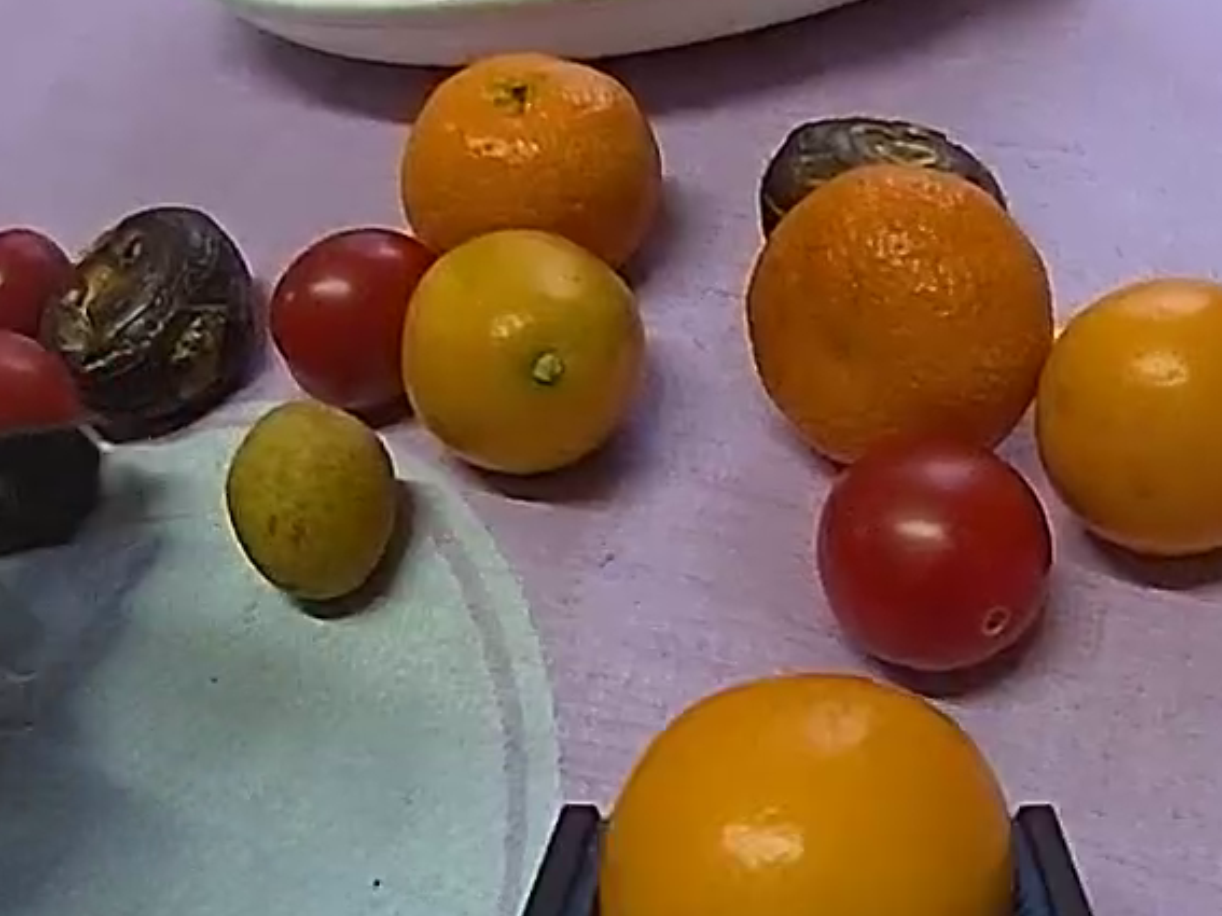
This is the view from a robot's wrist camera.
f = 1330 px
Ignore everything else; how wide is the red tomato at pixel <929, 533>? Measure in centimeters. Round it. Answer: 3 cm
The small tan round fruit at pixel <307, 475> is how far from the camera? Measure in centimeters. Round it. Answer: 18 cm
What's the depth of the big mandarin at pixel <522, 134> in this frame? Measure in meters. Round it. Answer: 0.21 m
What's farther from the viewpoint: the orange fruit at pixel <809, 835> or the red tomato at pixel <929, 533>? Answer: the red tomato
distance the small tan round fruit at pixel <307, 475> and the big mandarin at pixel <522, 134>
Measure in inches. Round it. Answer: 3 in
